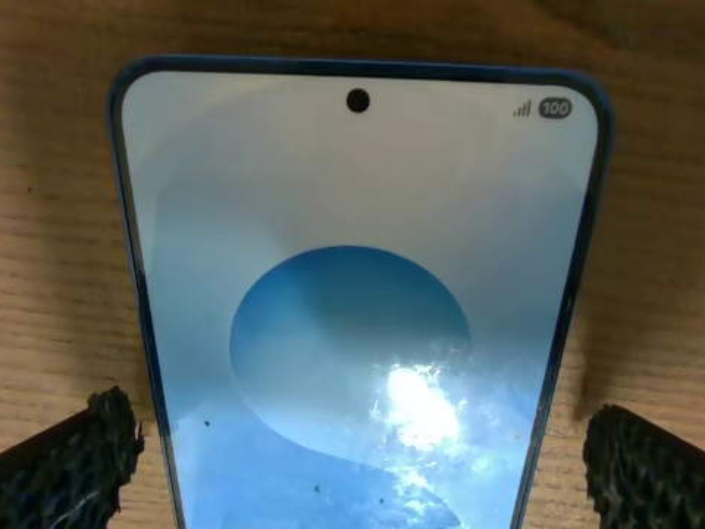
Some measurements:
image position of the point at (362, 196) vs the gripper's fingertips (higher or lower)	higher
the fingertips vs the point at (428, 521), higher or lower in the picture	higher
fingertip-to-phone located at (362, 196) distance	4.9 cm
